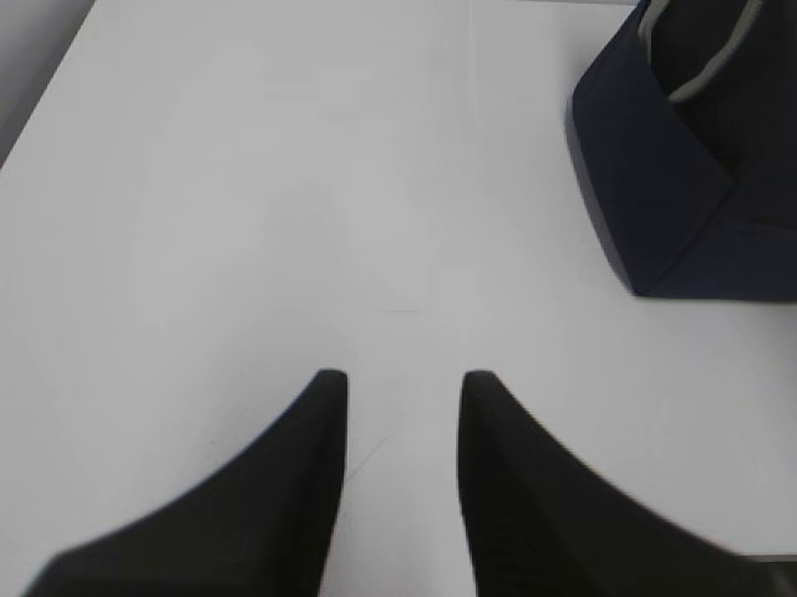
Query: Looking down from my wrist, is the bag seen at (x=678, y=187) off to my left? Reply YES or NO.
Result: NO.
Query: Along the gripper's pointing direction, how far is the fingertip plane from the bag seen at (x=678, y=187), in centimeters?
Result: Around 28.4 cm forward.
